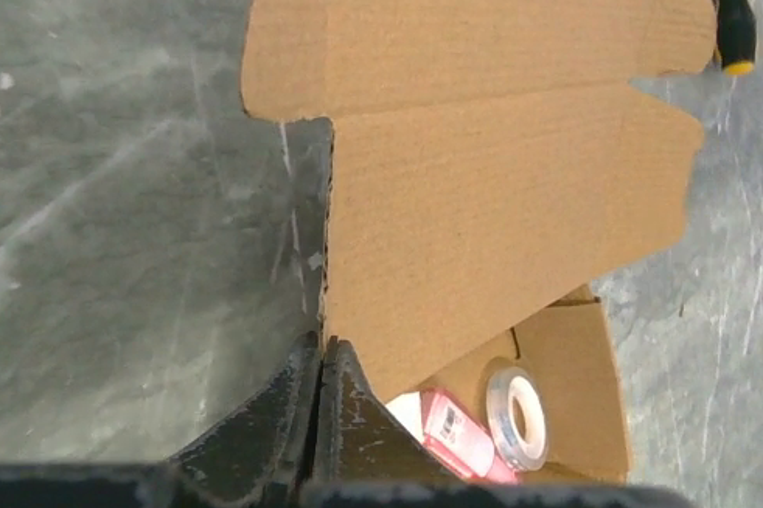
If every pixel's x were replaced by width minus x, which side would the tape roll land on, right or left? Left
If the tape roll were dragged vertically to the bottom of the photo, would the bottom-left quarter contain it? No
